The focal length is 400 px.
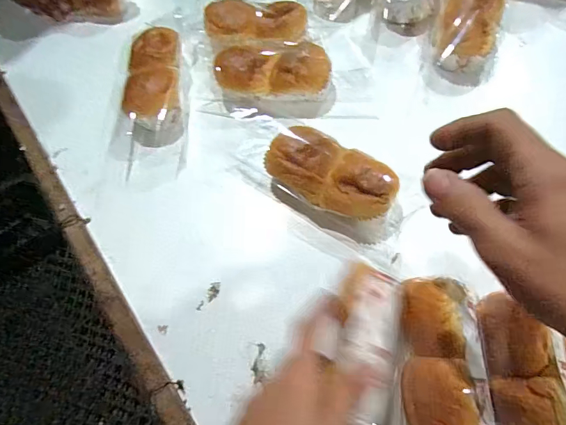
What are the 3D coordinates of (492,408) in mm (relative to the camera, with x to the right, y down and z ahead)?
(159, 149, 289)

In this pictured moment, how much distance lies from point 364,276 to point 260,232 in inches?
5.88

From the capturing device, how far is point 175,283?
414 mm

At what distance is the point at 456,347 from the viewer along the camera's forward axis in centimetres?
29.5

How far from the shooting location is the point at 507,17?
52.0 cm

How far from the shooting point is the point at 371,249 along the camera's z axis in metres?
0.40

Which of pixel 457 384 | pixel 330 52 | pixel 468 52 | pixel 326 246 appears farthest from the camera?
pixel 330 52

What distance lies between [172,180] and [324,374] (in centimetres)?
29.5

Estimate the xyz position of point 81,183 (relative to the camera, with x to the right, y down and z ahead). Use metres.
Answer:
(-0.232, -0.034, 0.487)

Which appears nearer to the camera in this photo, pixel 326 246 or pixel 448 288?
pixel 448 288

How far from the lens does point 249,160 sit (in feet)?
1.53

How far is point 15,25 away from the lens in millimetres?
689

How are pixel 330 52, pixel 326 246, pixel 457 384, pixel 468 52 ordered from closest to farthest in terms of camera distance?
1. pixel 457 384
2. pixel 326 246
3. pixel 468 52
4. pixel 330 52

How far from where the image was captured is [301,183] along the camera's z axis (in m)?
0.42

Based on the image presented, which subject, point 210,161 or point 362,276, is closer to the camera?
point 362,276

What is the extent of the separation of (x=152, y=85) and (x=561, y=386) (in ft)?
1.62

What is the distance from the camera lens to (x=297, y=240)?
41.9 cm

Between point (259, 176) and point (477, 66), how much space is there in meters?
0.30

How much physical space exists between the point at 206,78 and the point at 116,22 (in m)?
0.21

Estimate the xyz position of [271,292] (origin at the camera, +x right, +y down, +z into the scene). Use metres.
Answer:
(-0.011, 0.080, 0.399)

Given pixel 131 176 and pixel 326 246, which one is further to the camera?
pixel 131 176

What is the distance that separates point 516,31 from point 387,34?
0.17 metres

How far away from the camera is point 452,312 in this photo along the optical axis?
302 millimetres
